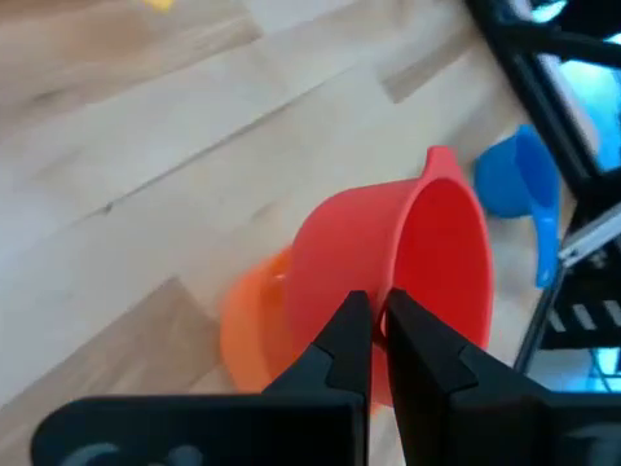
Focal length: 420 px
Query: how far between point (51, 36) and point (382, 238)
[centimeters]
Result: Roughly 19 centimeters in a straight line.
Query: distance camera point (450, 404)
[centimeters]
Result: Point (450, 404) sits about 6 centimeters away.
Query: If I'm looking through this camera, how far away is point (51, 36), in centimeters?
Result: Roughly 20 centimeters.
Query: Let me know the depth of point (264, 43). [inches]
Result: Its depth is about 11 inches.
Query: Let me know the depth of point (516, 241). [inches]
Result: Roughly 17 inches from the viewpoint.
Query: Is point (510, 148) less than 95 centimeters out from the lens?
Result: Yes.
